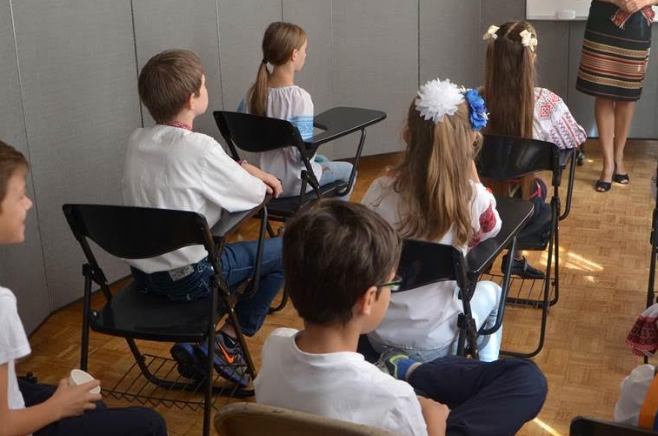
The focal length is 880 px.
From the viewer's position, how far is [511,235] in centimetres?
252

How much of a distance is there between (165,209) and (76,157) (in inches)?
54.8

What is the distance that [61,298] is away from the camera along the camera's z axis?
369 cm

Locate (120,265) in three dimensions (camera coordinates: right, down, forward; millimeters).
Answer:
(-924, 209, 4006)

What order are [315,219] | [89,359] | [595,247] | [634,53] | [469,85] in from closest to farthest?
[315,219], [89,359], [595,247], [634,53], [469,85]

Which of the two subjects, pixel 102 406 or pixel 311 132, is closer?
pixel 102 406

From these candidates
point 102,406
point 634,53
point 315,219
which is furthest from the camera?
point 634,53

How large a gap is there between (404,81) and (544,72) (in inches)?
38.7

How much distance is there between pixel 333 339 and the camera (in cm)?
157

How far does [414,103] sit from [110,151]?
1.83 metres

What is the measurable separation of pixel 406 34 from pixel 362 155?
32.8 inches

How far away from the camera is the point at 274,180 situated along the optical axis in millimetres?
2961

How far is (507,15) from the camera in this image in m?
5.78

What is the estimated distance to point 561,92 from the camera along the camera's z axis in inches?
232

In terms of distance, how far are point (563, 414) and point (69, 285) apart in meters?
2.06

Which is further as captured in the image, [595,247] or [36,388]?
[595,247]

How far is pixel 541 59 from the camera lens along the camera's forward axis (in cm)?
581

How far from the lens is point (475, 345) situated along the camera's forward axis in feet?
7.78

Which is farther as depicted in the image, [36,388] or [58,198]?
[58,198]

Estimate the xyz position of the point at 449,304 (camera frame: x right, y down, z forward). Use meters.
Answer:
(0.32, 0.23, 2.34)

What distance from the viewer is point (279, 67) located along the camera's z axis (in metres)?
3.80

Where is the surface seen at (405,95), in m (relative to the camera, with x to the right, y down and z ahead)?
(0.50, -0.80, 5.73)

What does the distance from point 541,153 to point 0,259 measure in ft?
6.48
